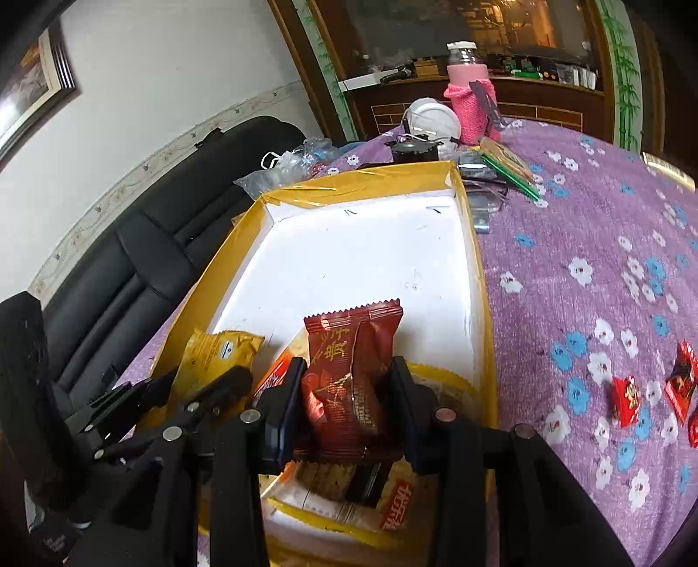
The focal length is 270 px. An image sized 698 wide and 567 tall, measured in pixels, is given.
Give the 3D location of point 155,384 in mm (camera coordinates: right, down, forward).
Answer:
(-132, 62, 143)

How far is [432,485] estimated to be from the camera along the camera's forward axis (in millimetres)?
95

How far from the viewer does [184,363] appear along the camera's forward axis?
0.159 meters

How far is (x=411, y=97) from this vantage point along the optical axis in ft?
3.102

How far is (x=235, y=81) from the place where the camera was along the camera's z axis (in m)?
1.047

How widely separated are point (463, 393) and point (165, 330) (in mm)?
307

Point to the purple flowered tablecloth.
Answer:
(589, 218)

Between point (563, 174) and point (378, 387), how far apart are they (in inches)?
14.72

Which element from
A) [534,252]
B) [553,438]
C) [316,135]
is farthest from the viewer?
[316,135]

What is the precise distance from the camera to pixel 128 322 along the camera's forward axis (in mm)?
746

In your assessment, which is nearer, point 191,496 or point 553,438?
point 191,496

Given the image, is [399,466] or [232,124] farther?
[232,124]

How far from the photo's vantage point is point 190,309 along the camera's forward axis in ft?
0.700

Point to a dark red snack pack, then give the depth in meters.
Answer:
(349, 371), 0.095 meters

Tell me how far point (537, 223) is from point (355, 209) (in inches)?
7.70

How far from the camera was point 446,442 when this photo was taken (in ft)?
0.208

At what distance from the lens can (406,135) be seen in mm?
284

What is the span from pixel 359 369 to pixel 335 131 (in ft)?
5.540

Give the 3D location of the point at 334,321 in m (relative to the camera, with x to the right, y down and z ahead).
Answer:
(-0.006, 0.012, 0.124)
